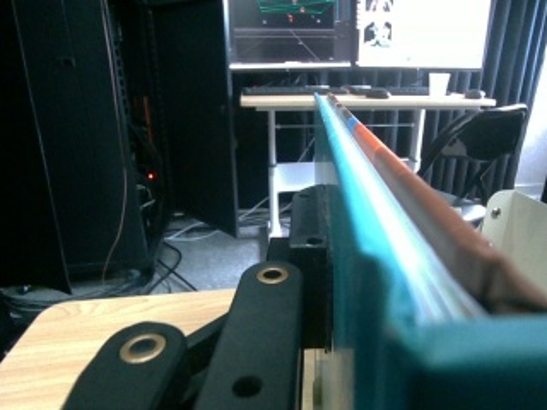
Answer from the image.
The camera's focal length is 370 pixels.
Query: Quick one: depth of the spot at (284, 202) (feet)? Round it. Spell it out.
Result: Seven feet
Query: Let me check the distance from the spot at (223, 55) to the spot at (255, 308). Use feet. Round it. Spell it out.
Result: Five feet
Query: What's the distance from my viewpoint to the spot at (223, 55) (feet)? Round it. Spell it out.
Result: Five feet
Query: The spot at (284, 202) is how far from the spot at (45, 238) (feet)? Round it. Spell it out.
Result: Four feet
